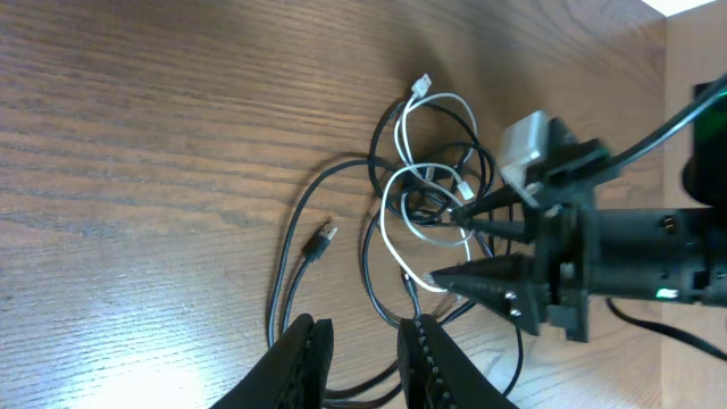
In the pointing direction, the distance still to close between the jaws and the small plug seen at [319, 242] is 0.18 meters.
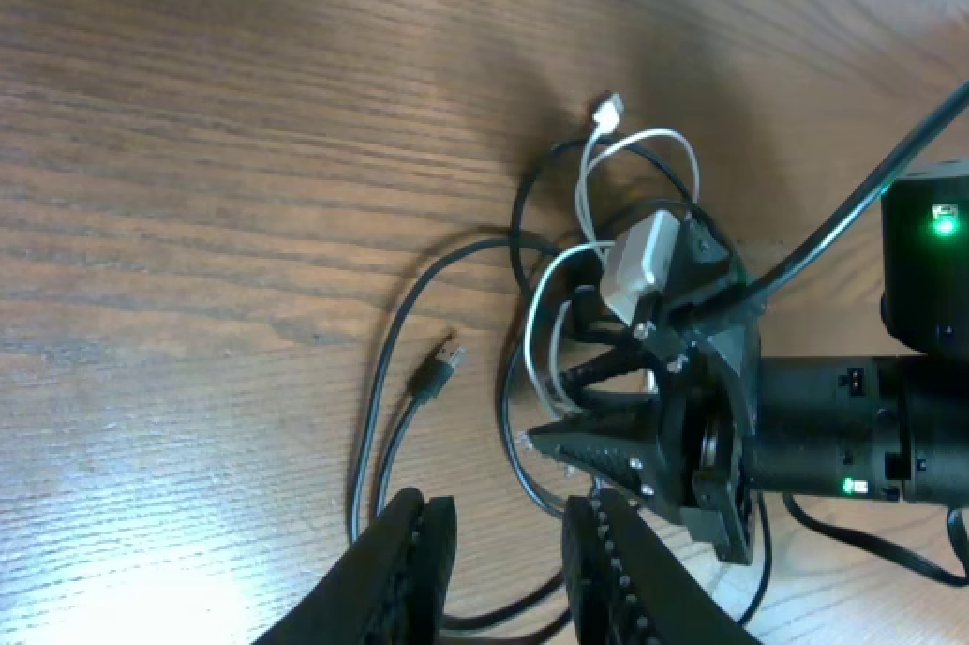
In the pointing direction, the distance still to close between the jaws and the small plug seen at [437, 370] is 0.18 meters.
